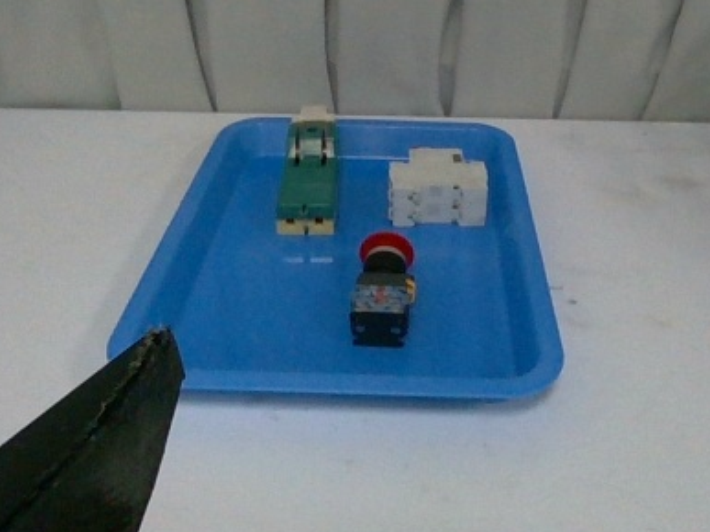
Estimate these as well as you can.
Q1. Before grasping the button at (x=382, y=290), should you move the gripper right?
A1. No.

Q2. Forward gap along the gripper's axis between gripper tips and the button at (x=382, y=290)? Measure in mm.
A2. In the pointing direction, the distance still to close between the jaws and the button at (x=382, y=290) is 298 millimetres.

